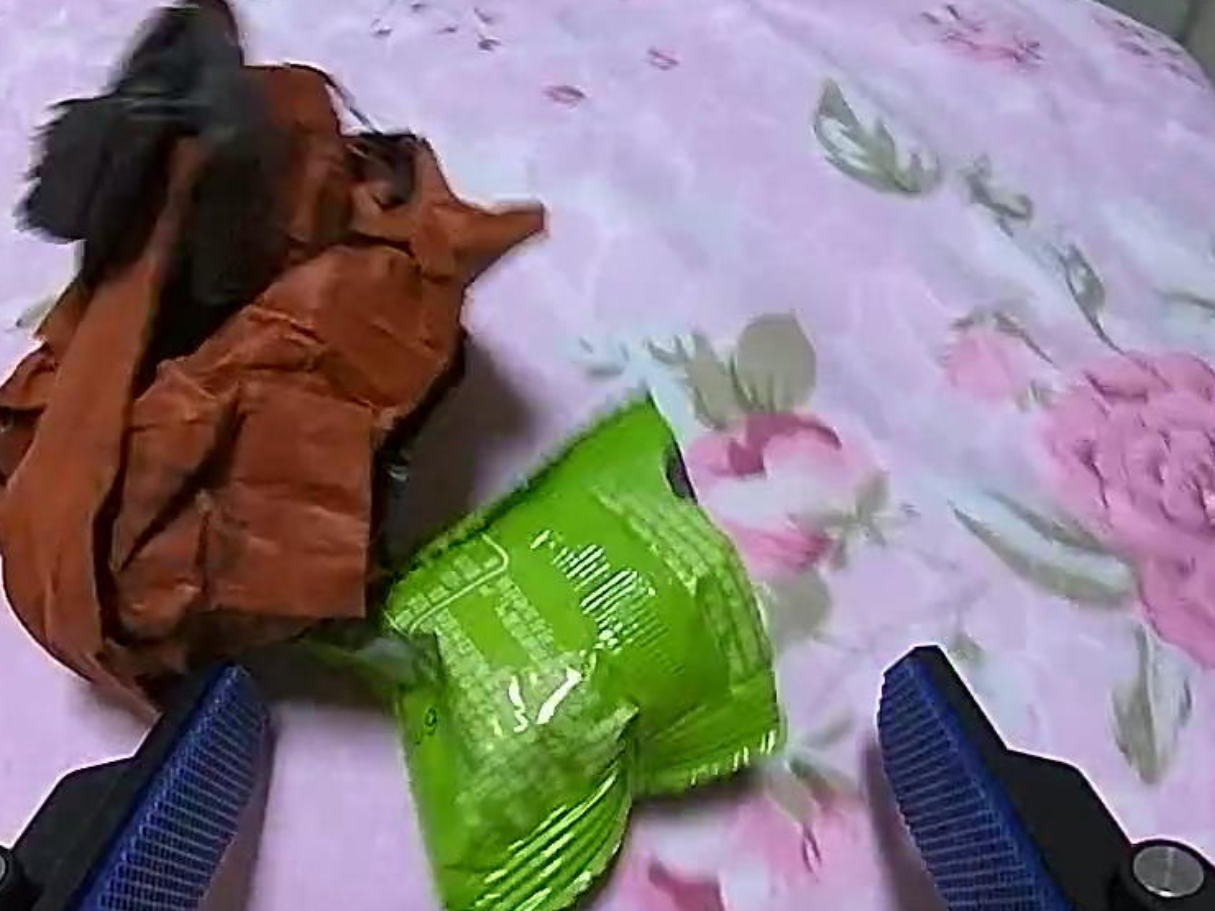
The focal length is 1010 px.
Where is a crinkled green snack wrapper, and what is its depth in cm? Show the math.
Pixel: (575, 667)
Endpoints: (413, 787), (736, 554)
Size in pixels = sqrt((736 - 413)**2 + (787 - 554)**2) = 398 px
Physical size ~ 4.6 cm
Depth = focal length * physical size / size in pixels = 1010 * 4.6 / 398 = 11.7 cm
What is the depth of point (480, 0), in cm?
25.8
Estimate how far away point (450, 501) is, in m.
0.150
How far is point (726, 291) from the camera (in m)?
0.184
